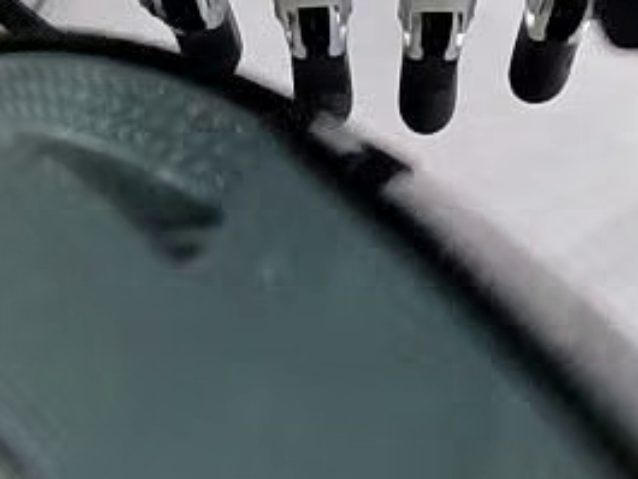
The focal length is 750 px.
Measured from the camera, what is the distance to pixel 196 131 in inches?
5.06

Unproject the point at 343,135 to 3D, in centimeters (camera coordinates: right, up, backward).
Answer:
(0.4, 1.7, -12.4)

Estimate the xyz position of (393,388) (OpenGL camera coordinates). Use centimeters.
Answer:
(1.0, -2.0, -9.9)

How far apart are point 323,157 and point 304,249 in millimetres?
15

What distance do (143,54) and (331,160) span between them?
0.05 meters

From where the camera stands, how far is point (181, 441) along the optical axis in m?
0.11

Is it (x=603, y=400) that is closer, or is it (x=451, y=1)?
(x=603, y=400)

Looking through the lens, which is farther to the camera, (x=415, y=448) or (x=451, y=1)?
(x=451, y=1)

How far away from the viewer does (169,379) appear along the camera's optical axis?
119 mm

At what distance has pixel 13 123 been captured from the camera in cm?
15.2

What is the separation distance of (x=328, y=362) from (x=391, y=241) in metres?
0.02

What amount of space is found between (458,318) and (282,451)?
0.03m

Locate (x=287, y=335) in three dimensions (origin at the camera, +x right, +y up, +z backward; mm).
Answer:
(-4, -14, -110)

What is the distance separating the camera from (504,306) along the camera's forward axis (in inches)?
3.87

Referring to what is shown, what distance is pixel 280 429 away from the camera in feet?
0.35

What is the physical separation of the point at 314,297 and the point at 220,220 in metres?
0.02

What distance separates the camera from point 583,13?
151 millimetres

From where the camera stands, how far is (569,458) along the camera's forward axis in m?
0.09

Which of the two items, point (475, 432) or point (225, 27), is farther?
point (225, 27)

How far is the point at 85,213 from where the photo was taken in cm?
13.7

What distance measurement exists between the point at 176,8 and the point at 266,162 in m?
0.05
